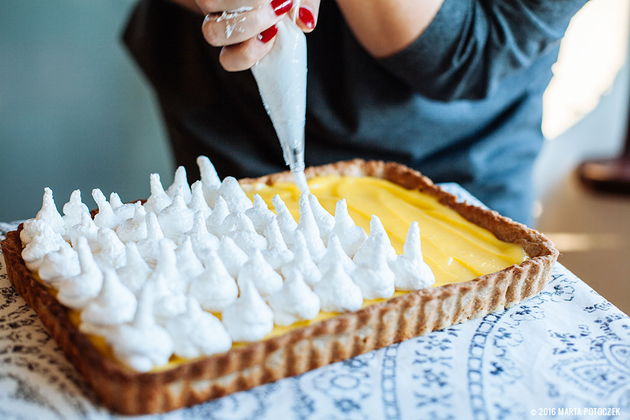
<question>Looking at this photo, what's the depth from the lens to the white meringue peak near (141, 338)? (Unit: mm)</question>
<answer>Close to 450 mm.</answer>
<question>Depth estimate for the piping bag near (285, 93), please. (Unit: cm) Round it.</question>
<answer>About 56 cm from the camera.</answer>
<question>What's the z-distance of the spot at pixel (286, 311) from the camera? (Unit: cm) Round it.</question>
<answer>That's 48 cm.</answer>
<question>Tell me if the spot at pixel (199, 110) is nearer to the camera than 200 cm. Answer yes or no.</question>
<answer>Yes</answer>
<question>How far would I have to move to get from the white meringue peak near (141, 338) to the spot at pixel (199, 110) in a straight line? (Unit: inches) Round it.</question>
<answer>I'd say 16 in.</answer>
